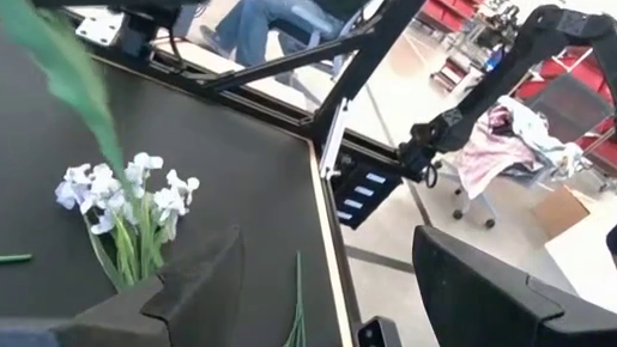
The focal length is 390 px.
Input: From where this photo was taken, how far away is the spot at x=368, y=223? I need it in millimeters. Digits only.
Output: 2273
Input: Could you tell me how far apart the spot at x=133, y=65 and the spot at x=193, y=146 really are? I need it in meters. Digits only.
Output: 0.185
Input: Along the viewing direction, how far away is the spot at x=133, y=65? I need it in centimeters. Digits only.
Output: 62.2
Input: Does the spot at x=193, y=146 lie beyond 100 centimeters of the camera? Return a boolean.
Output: false
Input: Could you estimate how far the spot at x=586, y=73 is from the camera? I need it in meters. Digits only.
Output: 3.188
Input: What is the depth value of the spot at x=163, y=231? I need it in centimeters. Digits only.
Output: 41.3
